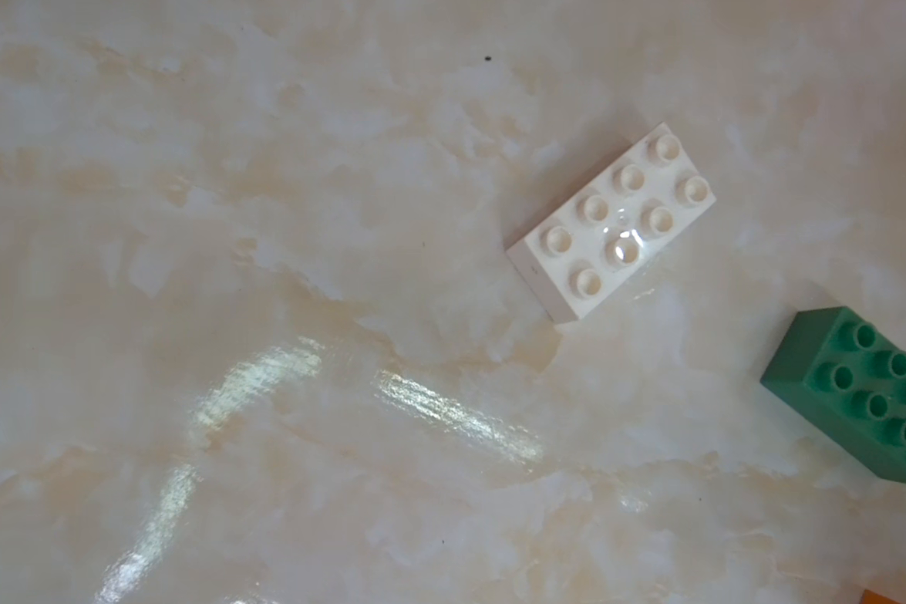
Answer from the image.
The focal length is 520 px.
Pushing the green brick at (840,372) in a straight line until it touches the white lego brick at (603,234): which way does the green brick at (840,372) travel in the camera's view, left or right? left
Which side of the frame should the arm head for if it wants to avoid the green brick at (840,372): left or right? left
After applying np.flipud to the image, which would appear higher, the white lego brick at (603,234) or the green brick at (840,372)? the green brick
